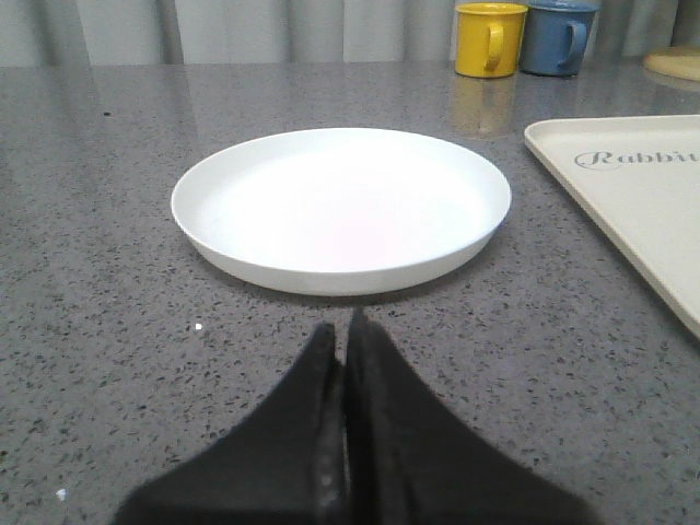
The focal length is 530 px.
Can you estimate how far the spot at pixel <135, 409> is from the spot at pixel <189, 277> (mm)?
80

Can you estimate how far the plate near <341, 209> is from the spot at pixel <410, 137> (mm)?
82

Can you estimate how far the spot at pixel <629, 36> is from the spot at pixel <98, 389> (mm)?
718

